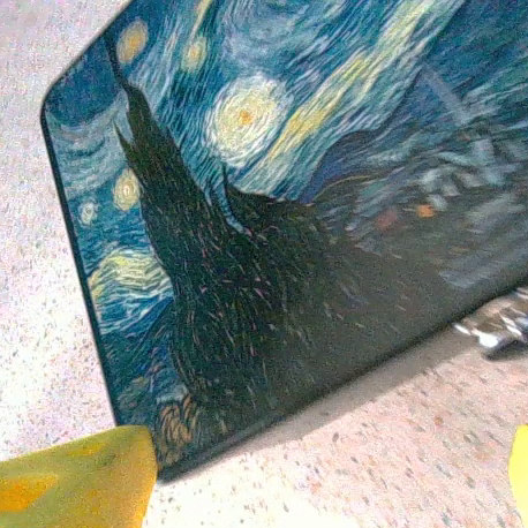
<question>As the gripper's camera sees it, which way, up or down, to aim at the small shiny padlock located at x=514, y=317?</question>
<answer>Camera frame says up.</answer>
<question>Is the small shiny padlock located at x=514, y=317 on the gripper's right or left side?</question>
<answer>right</answer>
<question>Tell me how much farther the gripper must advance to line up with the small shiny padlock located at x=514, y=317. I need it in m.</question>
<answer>Still 0.030 m.</answer>
